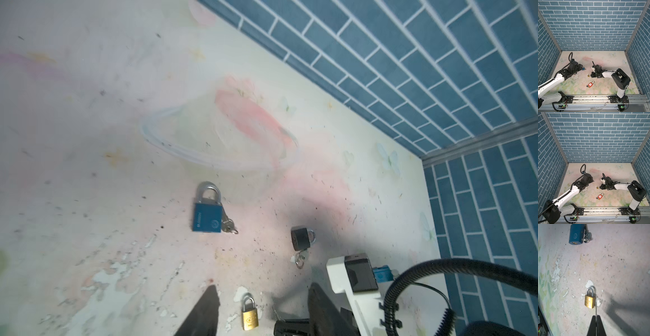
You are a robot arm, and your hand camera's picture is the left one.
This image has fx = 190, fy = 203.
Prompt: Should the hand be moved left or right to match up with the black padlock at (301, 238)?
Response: right

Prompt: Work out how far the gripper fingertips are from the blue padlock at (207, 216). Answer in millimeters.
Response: about 174mm

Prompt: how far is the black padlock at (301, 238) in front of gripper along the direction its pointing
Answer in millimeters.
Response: about 184mm

